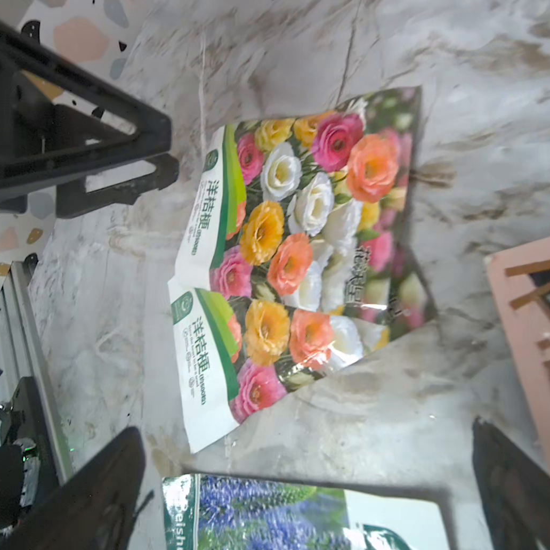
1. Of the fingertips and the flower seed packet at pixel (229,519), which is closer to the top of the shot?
the fingertips
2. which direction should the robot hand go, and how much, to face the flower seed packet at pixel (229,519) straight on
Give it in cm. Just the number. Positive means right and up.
(-4.5, -12.7)
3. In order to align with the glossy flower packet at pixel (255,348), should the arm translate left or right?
left
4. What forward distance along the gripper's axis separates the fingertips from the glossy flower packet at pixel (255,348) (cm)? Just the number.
10.1
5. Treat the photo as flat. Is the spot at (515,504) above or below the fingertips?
below
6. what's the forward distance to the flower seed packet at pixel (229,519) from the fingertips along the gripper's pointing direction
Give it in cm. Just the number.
4.9
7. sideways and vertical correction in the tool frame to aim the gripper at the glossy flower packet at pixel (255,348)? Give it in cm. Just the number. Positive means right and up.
(-3.4, -6.0)
